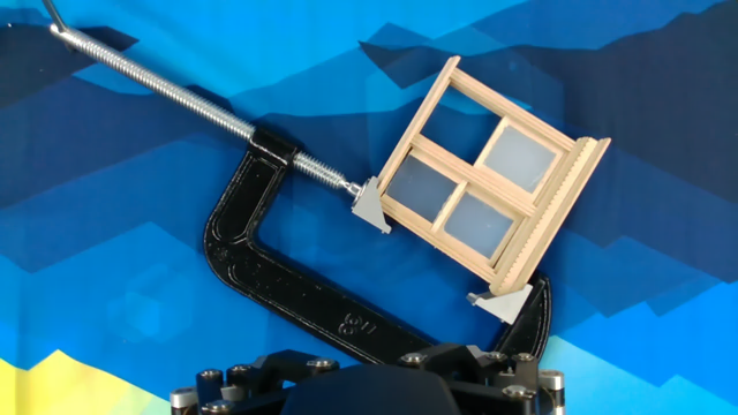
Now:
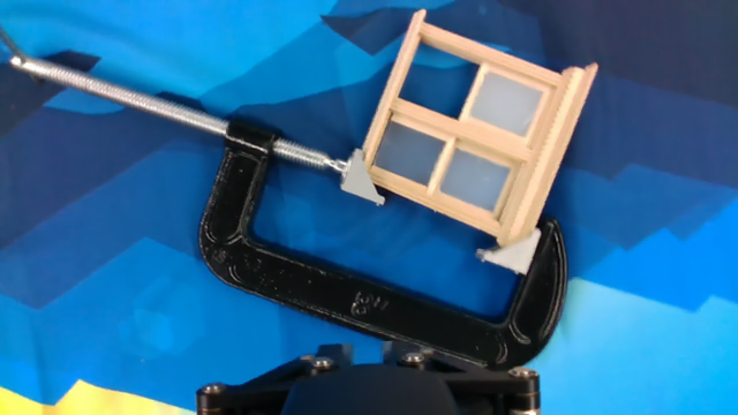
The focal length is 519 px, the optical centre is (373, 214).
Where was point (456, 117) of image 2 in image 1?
[471, 162]
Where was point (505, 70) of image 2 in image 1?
[524, 127]
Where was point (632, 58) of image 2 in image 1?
[643, 138]
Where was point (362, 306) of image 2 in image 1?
[350, 326]
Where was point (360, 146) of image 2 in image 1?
[376, 174]
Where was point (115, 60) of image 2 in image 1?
[152, 45]
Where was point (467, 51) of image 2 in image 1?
[492, 102]
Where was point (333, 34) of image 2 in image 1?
[368, 61]
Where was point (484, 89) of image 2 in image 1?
[502, 141]
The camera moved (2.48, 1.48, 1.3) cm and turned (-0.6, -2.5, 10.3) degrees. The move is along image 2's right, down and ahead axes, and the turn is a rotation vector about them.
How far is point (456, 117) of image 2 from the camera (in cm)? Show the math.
In image 1: (471, 162)
Lens distortion: small
Corrected for the turn = (471, 162) rotated by (0.6, 2.5, -10.3) degrees = (483, 137)
Shift in x = 483 − 456 = 27 px
Pixels from centre = 483 − 373 = 110 px
Depth = (focal length × move right − pixels from centre × move ahead) / shift = (519 × 2.48 − 110 × 1.3) / 27 = (1287.12 − 143) / 27 = 1144.12 / 27 = 42.4 cm
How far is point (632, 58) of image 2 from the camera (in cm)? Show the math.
In image 1: (643, 138)
Lens distortion: small
Corrected for the turn = (643, 138) rotated by (0.6, 2.5, -10.3) degrees = (654, 80)
Shift in x = 654 − 632 = 22 px
Pixels from centre = 654 − 373 = 281 px
Depth = (focal length × move right − pixels from centre × move ahead) / shift = (519 × 2.48 − 281 × 1.3) / 22 = (1287.12 − 365.3) / 22 = 921.82 / 22 = 41.9 cm
